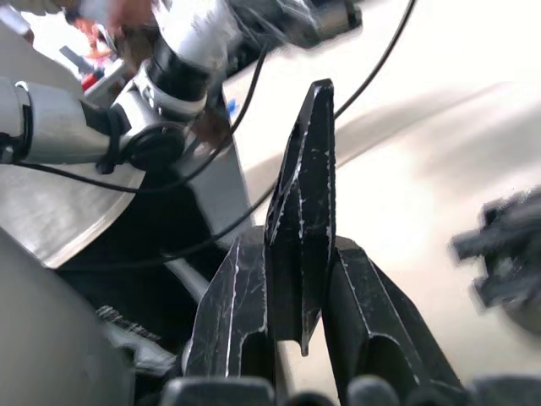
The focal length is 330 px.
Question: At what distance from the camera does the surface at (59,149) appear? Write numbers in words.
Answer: Twenty-nine centimetres

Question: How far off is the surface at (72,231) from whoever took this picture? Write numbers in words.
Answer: Fifty-nine centimetres

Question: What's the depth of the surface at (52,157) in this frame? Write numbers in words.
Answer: Twenty-nine centimetres

